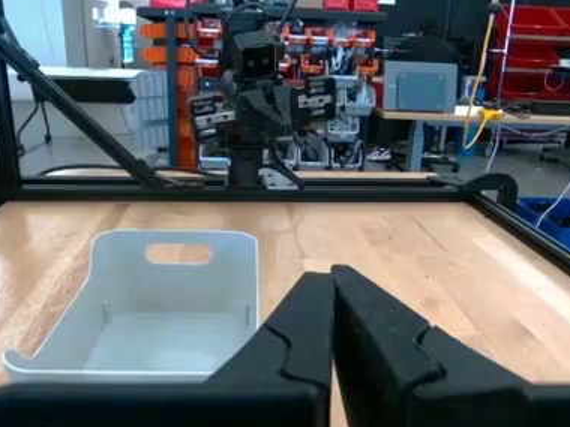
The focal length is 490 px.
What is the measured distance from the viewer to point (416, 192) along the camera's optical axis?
79.6 centimetres

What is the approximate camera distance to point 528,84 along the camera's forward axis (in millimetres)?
4612

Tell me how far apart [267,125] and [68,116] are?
0.332 metres

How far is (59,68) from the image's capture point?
4535mm

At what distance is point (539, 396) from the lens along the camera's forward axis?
0.116 ft

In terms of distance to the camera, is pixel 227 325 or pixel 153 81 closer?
pixel 227 325

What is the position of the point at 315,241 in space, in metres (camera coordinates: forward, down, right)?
(0.623, 0.036, 0.039)

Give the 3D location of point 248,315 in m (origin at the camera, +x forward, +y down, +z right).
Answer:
(0.438, 0.091, -0.033)

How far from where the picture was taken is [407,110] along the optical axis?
2.361 meters

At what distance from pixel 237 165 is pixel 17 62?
33.9 cm

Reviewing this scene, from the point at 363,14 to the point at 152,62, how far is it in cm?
117.8

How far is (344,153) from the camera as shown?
2395 millimetres

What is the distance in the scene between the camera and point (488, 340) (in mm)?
433

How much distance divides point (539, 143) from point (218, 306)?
5.177 m

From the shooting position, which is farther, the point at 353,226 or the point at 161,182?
the point at 161,182

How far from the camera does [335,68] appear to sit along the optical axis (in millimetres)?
2254

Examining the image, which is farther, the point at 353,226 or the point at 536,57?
the point at 536,57

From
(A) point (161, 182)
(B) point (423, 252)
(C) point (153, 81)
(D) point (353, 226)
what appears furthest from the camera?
(C) point (153, 81)

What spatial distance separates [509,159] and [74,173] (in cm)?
438.1

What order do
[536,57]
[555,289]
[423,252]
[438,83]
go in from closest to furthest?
[555,289]
[423,252]
[438,83]
[536,57]

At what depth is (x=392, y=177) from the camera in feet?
2.976

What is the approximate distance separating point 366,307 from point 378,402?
1.6 centimetres

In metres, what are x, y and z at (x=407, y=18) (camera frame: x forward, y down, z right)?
(4.566, -1.859, 1.165)
